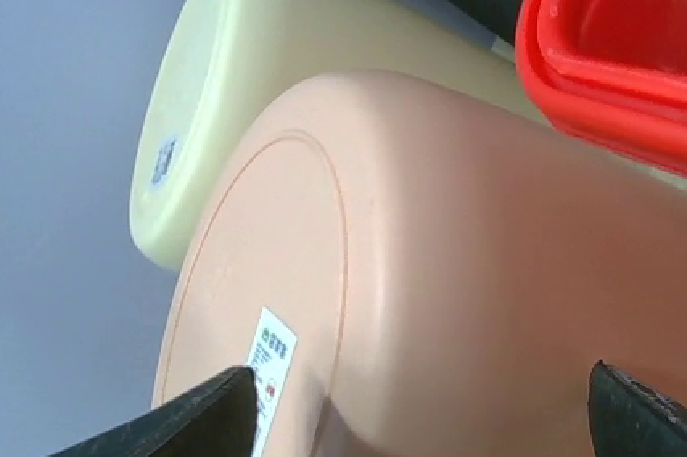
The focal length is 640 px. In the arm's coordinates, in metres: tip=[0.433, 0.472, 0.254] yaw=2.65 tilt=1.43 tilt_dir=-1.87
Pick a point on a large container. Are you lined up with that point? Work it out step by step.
Large container: at (422, 264)
Where the gripper would land if lowered straight down: (420, 378)
Gap right in the image: about 0.017 m
Gap up in the image: about 0.018 m
Image right, in the arm's axes = (cos(yaw), sin(yaw)) = (cos(2.65), sin(2.65)) = (-0.882, 0.472)
Image up, in the arm's axes = (-sin(yaw), cos(yaw)) = (-0.472, -0.882)
Move = gap right * image right + gap up * image up = 0.017 * (-0.882, 0.472) + 0.018 * (-0.472, -0.882) = (-0.023, -0.008) m
Target = tip + move = (0.433, 0.472) + (-0.023, -0.008) = (0.410, 0.464) m
Distance to move = sqrt((-0.023)^2 + (-0.008)^2) = 0.024 m
Lined up (within 0.02 m)? 0.024 >= 0.02, so no
